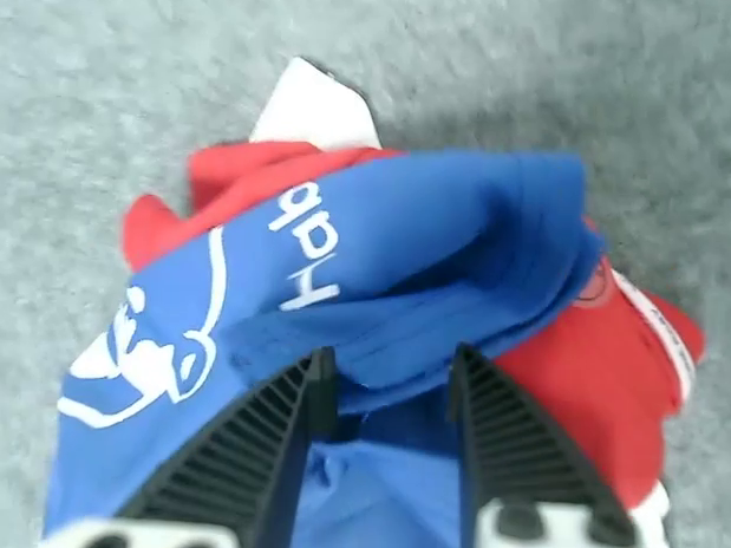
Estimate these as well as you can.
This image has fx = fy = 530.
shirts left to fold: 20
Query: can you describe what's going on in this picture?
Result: a gripper with dark ridged fingers is over a crumpled pile of blue, red and white fabric lying on a grey surface.
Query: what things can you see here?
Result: a blue cloth with a white print, a red cloth, some white material, a grey surface and two dark gripper fingers.
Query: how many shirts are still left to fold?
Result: 20 shirts
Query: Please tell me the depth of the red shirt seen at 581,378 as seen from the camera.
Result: I'd estimate 14.7 centimetres.
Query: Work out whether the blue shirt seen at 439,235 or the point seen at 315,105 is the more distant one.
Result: The point seen at 315,105 is further.
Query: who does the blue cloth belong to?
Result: can't tell from the photo
